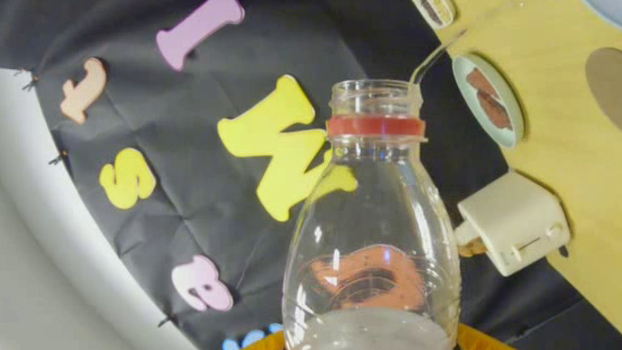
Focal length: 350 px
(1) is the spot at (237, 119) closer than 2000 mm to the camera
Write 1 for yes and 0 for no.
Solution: 1
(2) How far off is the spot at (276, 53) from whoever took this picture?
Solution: Its depth is about 89.0 cm.
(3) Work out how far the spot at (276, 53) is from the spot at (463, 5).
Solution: Looks like 53.1 cm.
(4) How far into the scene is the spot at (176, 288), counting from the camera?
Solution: Estimated at 127.6 cm.
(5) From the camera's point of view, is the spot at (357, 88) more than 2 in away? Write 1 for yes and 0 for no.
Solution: 1
